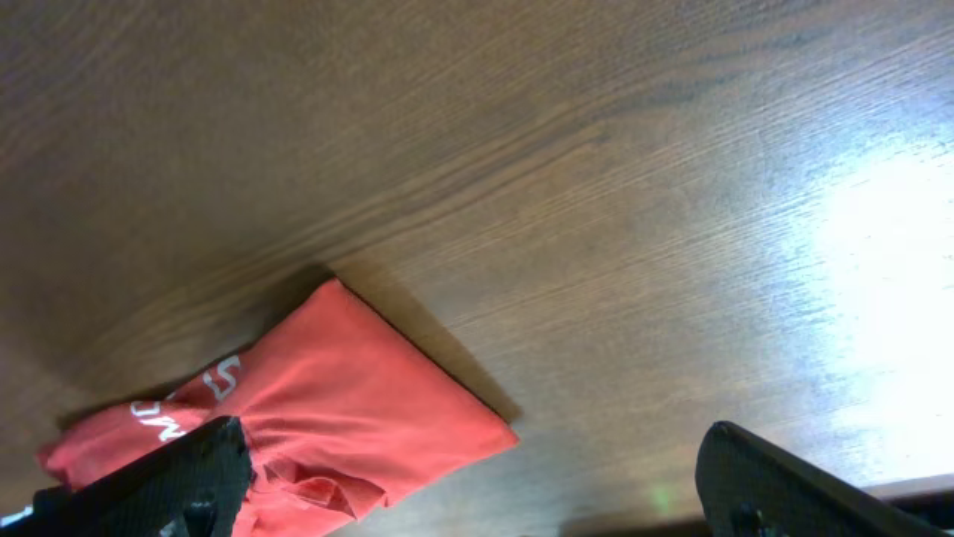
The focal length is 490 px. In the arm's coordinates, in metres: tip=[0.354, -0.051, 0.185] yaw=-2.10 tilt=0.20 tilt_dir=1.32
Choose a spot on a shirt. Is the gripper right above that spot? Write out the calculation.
Shirt: at (328, 387)
Going straight down, the gripper lands at: (542, 167)
Offset right in the picture ≈ -0.136 m
Offset up in the picture ≈ -0.155 m
Picture right, in the arm's axes = (cos(yaw), sin(yaw)) = (cos(-2.10), sin(-2.10)) = (-0.505, -0.863)
Picture up, in the arm's axes = (-sin(yaw), cos(yaw)) = (0.863, -0.505)
Move = offset right · picture right + offset up · picture up = -0.136 · (-0.505, -0.863) + (-0.155) · (0.863, -0.505) = (-0.065, 0.196) m
Target = tip + move = (0.354, -0.051) + (-0.065, 0.196) = (0.289, 0.145) m
Length of the move = √((-0.065)² + 0.196²) = 0.206 m
Lined up (within 0.02 m)? 0.206 ≥ 0.02, so no
